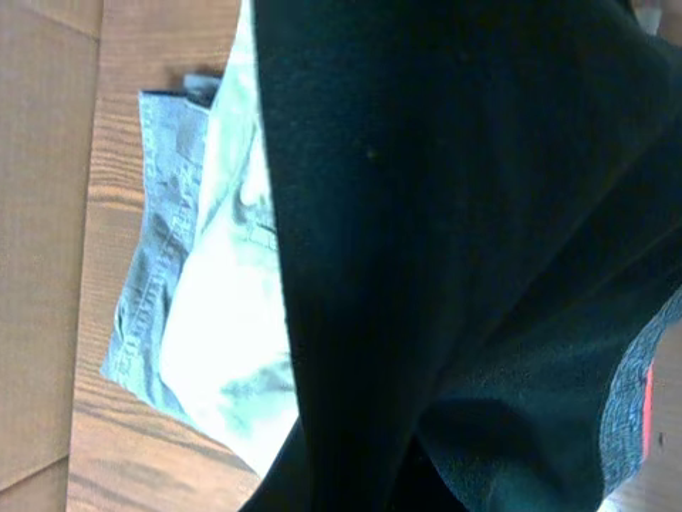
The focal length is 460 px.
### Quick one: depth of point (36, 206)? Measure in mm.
372 millimetres

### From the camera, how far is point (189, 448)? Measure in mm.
387 millimetres

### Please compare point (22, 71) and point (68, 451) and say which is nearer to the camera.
point (22, 71)

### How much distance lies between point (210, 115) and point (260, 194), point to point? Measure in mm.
65 millimetres

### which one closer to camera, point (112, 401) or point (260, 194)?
point (260, 194)

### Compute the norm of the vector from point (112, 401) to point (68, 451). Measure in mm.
82 millimetres

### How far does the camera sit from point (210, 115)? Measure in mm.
312 millimetres

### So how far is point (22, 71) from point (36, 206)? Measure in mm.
101 millimetres

